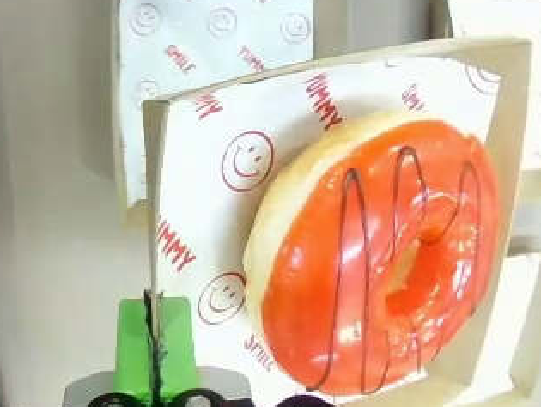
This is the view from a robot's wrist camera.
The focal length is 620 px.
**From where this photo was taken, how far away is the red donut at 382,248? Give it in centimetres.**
Approximately 15.4 cm.

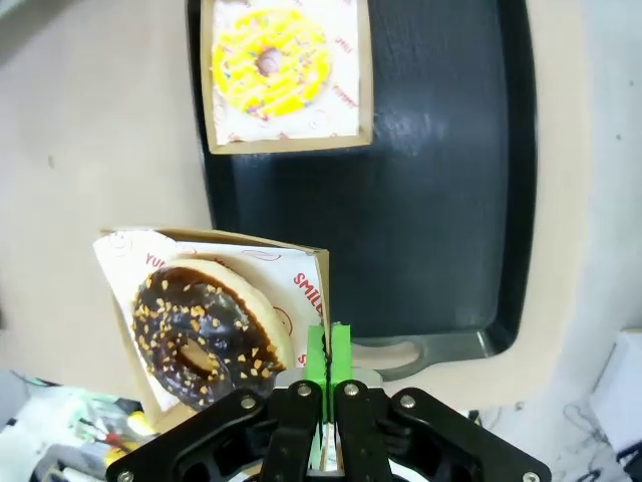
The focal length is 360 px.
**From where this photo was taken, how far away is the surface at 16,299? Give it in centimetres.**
Approximately 43.0 cm.

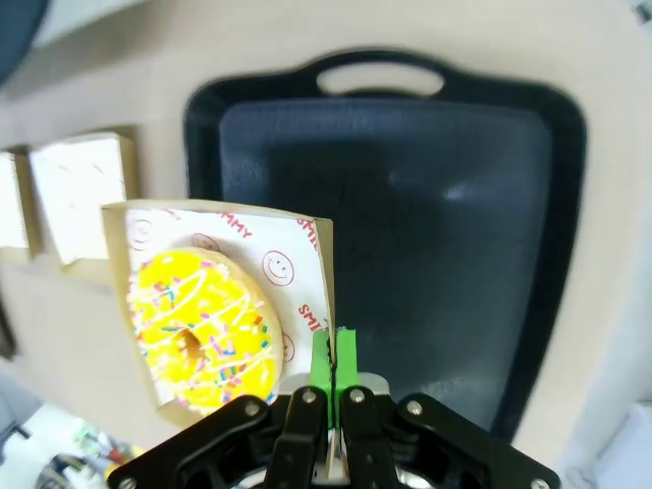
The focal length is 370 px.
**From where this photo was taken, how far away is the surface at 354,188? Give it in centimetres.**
Approximately 26.5 cm.

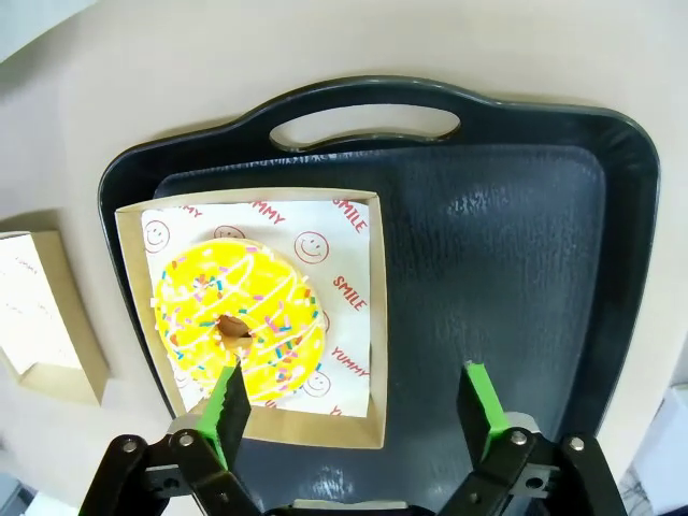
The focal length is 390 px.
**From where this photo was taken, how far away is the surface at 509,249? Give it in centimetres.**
Approximately 18.9 cm.

